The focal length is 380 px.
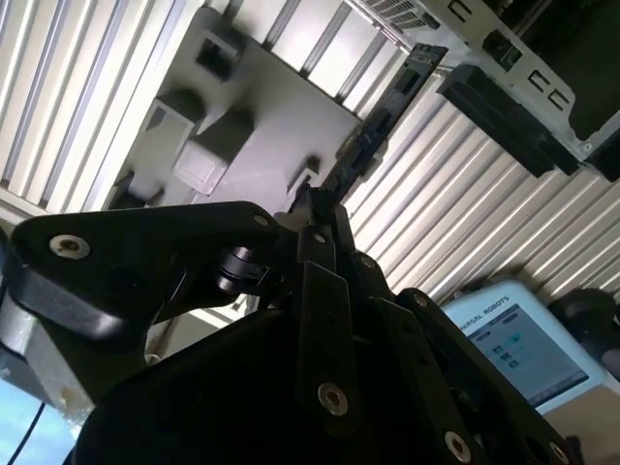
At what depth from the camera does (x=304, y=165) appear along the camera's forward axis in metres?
0.376

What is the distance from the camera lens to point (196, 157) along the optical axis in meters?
0.234

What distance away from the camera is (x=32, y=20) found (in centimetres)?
32.8

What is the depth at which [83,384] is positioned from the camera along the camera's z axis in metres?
0.061

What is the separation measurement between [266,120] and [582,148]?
9.82 inches

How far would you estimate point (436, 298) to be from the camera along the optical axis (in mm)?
451

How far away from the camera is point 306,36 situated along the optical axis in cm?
33.2

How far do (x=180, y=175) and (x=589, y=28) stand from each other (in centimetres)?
33.0

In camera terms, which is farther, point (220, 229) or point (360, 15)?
point (360, 15)

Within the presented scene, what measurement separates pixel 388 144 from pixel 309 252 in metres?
0.288

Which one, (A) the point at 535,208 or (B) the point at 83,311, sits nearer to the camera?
(B) the point at 83,311

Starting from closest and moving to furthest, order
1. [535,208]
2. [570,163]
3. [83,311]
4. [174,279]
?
[83,311] < [174,279] < [570,163] < [535,208]

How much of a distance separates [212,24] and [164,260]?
310 millimetres

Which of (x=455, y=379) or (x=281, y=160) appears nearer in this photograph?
(x=455, y=379)

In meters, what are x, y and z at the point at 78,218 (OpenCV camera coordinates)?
(-0.047, -0.003, 0.078)

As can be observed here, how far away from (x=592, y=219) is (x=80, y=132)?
533mm

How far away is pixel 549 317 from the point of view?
1.401 ft

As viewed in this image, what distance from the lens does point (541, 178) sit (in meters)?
0.383

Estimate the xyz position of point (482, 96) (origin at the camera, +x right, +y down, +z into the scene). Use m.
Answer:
(0.095, -0.074, 0.208)

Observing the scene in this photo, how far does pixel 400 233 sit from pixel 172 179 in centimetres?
24.4

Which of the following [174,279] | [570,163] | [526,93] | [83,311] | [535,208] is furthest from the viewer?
[535,208]

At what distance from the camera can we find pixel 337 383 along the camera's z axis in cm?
6.7

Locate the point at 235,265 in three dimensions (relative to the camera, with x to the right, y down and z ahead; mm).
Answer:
(-20, 9, 105)
